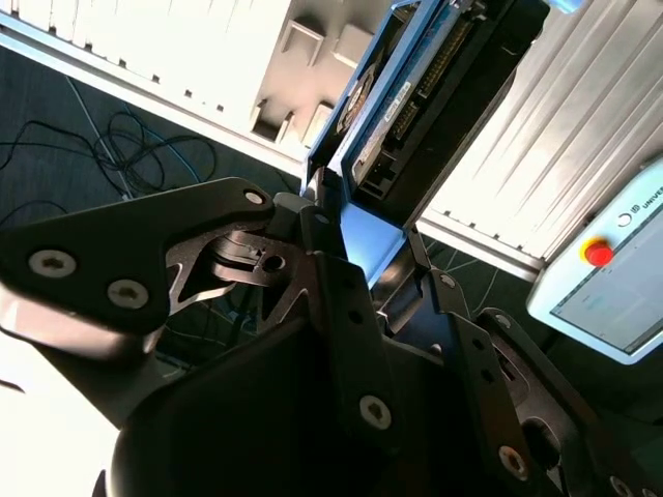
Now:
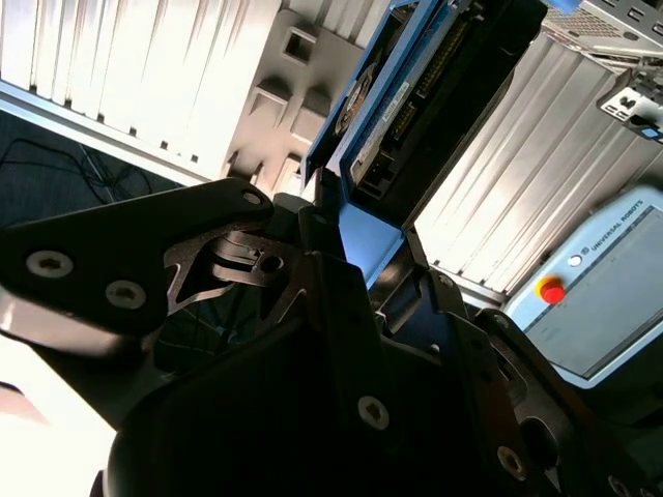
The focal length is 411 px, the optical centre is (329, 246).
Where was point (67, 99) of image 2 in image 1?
[88, 43]
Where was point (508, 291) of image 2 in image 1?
[547, 257]
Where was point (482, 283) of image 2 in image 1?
[519, 248]
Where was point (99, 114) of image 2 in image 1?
[121, 60]
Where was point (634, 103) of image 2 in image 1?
out of view
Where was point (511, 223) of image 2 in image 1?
[553, 180]
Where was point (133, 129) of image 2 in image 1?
[156, 77]
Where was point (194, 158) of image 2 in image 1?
[219, 108]
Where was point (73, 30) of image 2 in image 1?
out of view
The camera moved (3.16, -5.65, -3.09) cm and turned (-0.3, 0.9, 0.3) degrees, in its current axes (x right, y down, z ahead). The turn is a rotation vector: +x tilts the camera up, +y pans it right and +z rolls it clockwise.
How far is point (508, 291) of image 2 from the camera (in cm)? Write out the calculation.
Same point in image 1: (547, 257)
Lens distortion: small
With the camera's turn undone = (547, 257) rotated by (0.3, -0.9, -0.3) degrees = (539, 254)
Parallax in y = 254 - 291 = -37 px
Pixels from centre = 254 - 246 = 8 px
Depth = (focal length · move down - pixels from centre · move ahead) / parallax = (411 · (-5.65) - 8 · (-3.09)) / (-37) = (-2322.15 - (-24.72)) / (-37) = -2297.43 / (-37) = 62.1 cm
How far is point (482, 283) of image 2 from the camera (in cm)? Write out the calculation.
Same point in image 1: (519, 248)
Lens distortion: small
With the camera's turn undone = (519, 248) rotated by (0.3, -0.9, -0.3) degrees = (511, 245)
Parallax in y = 245 - 283 = -38 px
Pixels from centre = 245 - 246 = -1 px
Depth = (focal length · move down - pixels from centre · move ahead) / parallax = (411 · (-5.65) - (-1) · (-3.09)) / (-38) = (-2322.15 - 3.09) / (-38) = -2325.24 / (-38) = 61.2 cm
